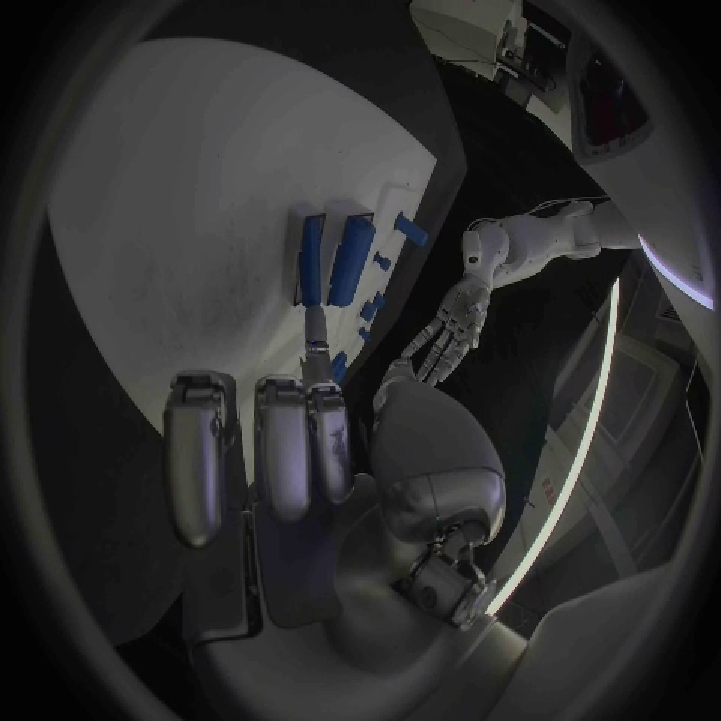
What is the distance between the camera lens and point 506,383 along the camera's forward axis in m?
0.867

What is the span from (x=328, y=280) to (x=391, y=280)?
0.929 feet

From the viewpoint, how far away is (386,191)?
0.600 feet

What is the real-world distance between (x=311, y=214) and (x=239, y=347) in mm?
91

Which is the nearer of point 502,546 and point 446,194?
point 446,194

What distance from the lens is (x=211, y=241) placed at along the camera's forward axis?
75 mm

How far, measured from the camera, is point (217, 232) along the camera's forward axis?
0.247 ft

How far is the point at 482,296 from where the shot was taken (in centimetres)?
33.7

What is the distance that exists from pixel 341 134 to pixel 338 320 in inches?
7.25

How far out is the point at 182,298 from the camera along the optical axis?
75 mm

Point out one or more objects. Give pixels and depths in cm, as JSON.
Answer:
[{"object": "tall blocks", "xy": [353, 256], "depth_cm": 14.9}]

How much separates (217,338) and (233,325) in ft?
0.043

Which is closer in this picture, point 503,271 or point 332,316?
point 332,316

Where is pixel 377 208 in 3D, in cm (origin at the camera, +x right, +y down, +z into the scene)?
(2.3, -12.8, 18.9)

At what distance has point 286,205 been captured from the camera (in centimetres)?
10.2

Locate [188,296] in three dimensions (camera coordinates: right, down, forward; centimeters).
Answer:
(-8.3, -2.5, 7.8)

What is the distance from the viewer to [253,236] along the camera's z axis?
0.095m
